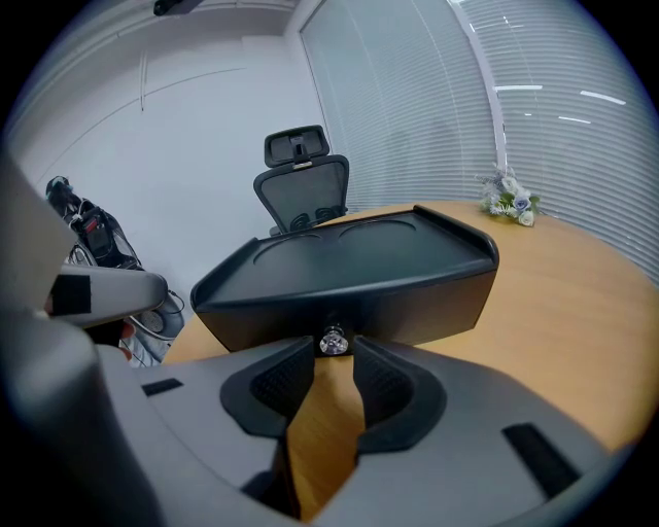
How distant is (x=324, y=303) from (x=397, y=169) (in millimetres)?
901

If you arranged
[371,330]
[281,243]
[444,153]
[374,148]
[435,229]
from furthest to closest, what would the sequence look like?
[374,148], [444,153], [281,243], [435,229], [371,330]

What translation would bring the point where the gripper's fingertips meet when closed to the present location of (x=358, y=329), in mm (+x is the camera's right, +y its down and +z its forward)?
(26, -3, 3)

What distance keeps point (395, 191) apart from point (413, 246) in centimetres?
85.6

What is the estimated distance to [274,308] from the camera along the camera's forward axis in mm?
104

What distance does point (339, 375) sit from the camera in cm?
10.1

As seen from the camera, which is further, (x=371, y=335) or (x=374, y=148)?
(x=374, y=148)

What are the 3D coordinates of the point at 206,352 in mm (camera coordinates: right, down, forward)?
(-141, 100, 131)

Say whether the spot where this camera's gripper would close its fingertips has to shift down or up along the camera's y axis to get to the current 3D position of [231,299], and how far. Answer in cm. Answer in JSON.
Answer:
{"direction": "up", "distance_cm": 2.4}

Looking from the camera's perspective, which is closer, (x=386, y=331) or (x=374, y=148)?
(x=386, y=331)

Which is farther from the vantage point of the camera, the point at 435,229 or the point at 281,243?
the point at 281,243

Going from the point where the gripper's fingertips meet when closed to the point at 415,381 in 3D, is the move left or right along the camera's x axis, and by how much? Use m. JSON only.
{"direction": "right", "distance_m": 0.040}

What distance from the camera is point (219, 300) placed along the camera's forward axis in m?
0.112

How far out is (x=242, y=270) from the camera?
0.142 m

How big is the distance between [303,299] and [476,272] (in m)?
0.126

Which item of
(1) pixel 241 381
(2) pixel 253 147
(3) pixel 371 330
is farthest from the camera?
(2) pixel 253 147

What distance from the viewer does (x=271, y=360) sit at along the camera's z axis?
6.6cm

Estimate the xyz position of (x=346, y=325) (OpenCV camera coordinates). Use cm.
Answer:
(1.0, 4.6, 10.8)

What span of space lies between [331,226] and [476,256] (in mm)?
148

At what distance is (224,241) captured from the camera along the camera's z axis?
105.4 cm

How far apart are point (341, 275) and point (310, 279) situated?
0.075 feet

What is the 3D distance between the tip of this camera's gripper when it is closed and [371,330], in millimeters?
36

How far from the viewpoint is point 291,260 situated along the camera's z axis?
0.137 m

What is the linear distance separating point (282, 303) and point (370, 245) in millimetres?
85

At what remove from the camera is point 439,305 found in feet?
0.325

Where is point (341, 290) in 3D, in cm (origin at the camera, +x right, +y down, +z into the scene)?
(0.5, 1.8, 10.0)

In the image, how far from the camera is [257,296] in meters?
0.108
